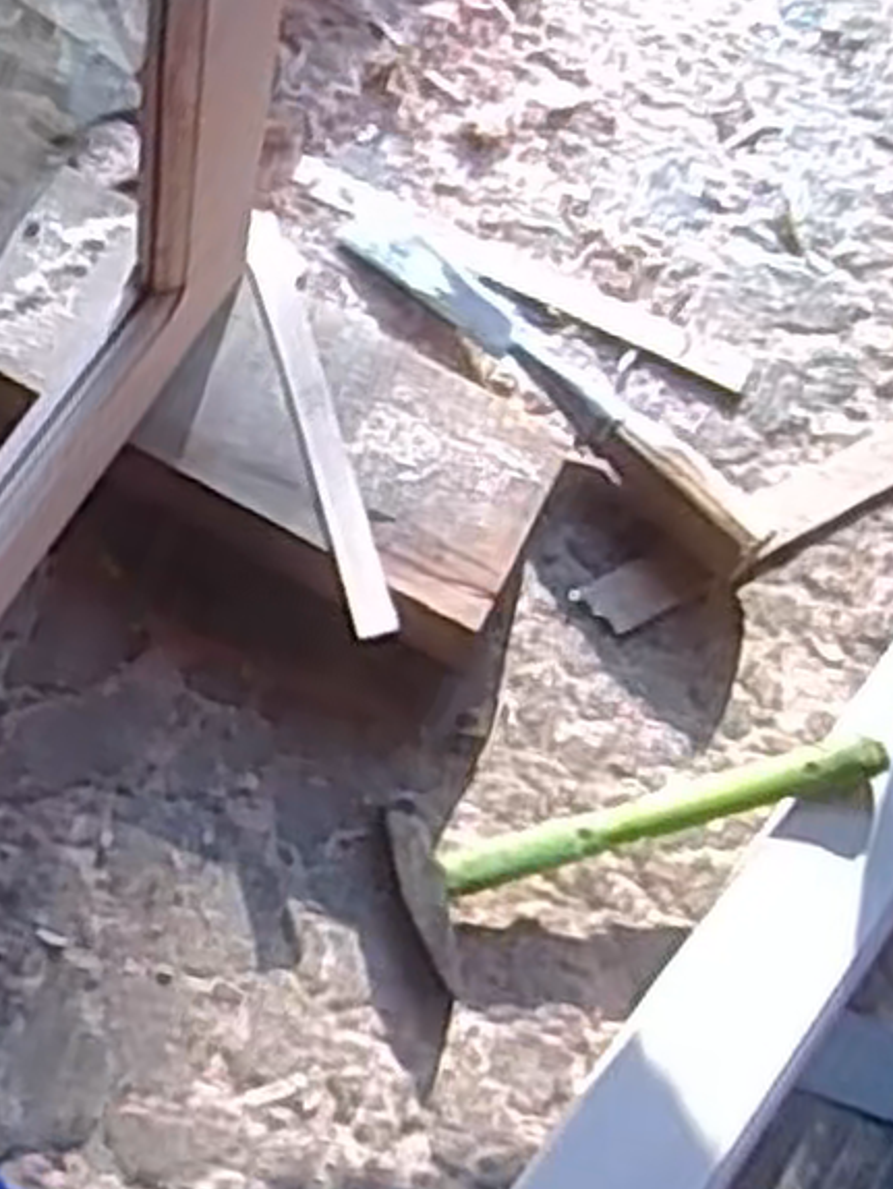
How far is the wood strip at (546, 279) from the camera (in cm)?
90.9
